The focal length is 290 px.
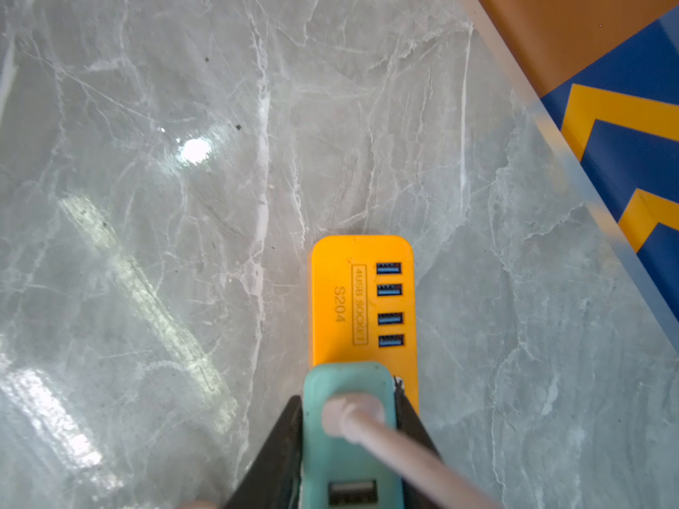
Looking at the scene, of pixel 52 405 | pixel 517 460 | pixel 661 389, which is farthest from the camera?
pixel 661 389

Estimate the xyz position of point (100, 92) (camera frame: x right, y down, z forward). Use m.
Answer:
(-0.119, -0.076, 0.145)

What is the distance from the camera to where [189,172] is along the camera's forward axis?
150 millimetres

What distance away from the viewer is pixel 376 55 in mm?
169

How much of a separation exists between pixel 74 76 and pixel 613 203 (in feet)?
1.15

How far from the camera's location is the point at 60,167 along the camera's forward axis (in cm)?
14.1

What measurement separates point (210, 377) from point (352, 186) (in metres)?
0.12

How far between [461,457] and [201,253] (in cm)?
18.2

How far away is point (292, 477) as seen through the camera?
7.6 cm

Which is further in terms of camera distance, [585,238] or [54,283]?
[585,238]

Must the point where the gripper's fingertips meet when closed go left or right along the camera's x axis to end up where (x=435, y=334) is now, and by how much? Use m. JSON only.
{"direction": "right", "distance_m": 0.053}

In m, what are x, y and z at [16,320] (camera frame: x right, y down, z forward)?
(-0.148, 0.028, 0.136)

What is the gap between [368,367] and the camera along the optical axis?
0.280ft

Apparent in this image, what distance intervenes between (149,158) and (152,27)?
0.07m

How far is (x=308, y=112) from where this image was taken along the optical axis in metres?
0.16

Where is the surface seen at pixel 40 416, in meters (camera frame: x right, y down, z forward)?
(-0.136, 0.069, 0.136)

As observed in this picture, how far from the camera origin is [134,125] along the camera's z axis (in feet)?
0.48

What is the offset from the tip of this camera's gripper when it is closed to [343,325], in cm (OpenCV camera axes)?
(-0.2, -1.9, 3.2)

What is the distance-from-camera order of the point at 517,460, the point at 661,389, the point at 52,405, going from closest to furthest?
the point at 52,405 < the point at 517,460 < the point at 661,389

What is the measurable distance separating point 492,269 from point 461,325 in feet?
0.13

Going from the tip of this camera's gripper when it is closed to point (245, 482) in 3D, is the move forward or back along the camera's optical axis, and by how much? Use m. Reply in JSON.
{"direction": "back", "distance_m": 0.032}

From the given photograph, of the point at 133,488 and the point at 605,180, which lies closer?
the point at 133,488

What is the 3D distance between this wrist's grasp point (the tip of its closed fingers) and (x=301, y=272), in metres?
0.08

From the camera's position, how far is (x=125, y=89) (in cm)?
14.7

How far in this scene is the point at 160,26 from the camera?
0.494 ft

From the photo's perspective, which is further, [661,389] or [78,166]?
[661,389]

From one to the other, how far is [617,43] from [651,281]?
0.528 feet
